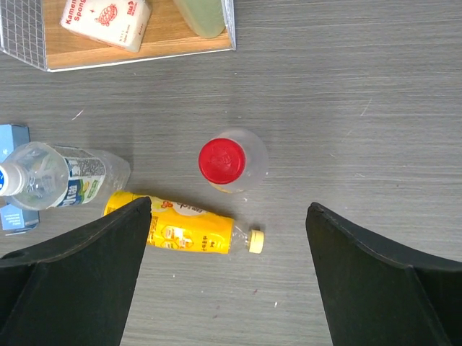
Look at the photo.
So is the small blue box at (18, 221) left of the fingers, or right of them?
It's left for the small blue box at (18, 221).
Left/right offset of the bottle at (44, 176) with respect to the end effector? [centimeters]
From here, 18.0 centimeters left.
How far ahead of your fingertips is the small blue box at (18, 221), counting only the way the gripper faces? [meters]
About 0.132 meters along the axis.
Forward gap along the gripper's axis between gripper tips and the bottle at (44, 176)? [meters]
0.089 meters in the pointing direction.
